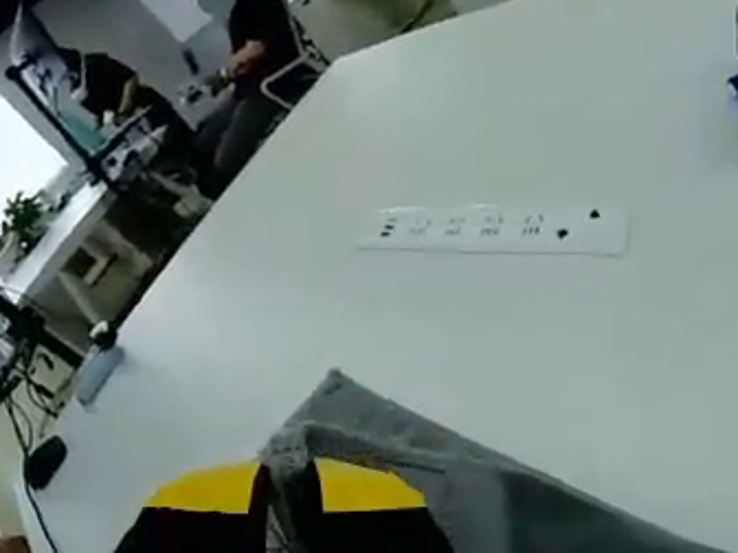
Euclidean distance the towel located at column 534, row 545 to the white power strip located at column 495, row 229: 27.5cm
camera-to-white power strip located at column 495, row 229 distance: 41.7cm
depth to the towel located at column 534, row 545: 22.3cm
depth to the spot at pixel column 453, row 492: 27.1cm
direct distance the spot at pixel column 558, row 371–the spot at pixel column 361, row 273: 24.3cm
